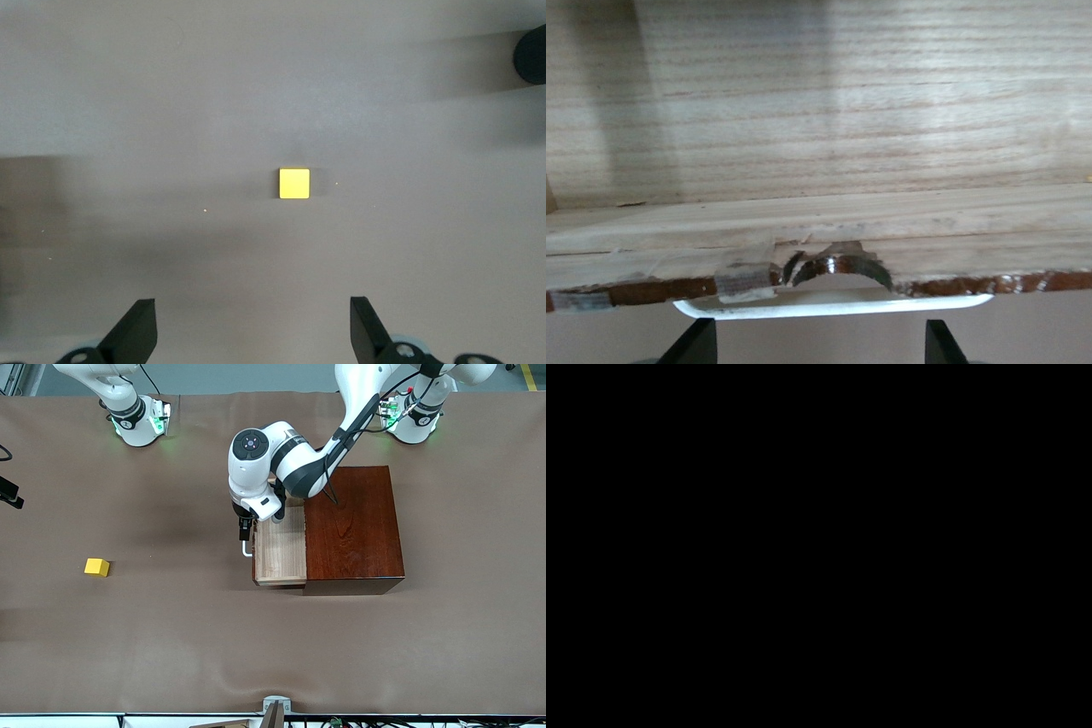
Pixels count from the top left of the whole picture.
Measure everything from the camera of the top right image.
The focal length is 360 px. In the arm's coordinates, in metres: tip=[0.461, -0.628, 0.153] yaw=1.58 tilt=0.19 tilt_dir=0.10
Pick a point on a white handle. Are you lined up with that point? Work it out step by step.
White handle: pixel (832, 304)
Going straight down, the gripper lands at: (823, 293)
Error right in the image ≈ 0.006 m
Error up in the image ≈ 0.025 m (as if seen from straight overhead; perspective puts the point's pixel below the landing spot)
Image right, in the arm's axes = (cos(yaw), sin(yaw)) = (cos(1.58), sin(1.58)) = (-0.009, 1.000)
Image up, in the arm's axes = (-sin(yaw), cos(yaw)) = (-1.000, -0.009)
Move = error right × image right + error up × image up = 0.006 × (-0.009, 1.000) + 0.025 × (-1.000, -0.009) = (-0.025, 0.006) m
New position = tip + move = (0.461, -0.628) + (-0.025, 0.006) = (0.436, -0.622) m
Length of the move = √((-0.025)² + 0.006²) = 0.026 m
Lined up (within 0.02 m)? 0.026 ≥ 0.02, so no
